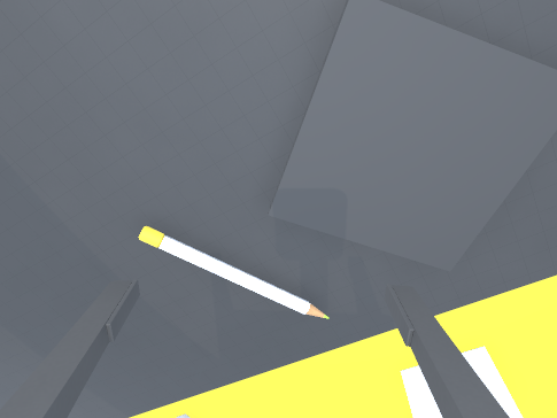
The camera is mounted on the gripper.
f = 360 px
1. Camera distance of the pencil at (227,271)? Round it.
Looking through the camera, the pencil at (227,271) is about 21 cm away.
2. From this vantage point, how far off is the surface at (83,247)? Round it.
The depth of the surface at (83,247) is 22 cm.
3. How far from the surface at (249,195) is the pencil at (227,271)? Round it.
The distance separating the pencil at (227,271) and the surface at (249,195) is roughly 5 cm.
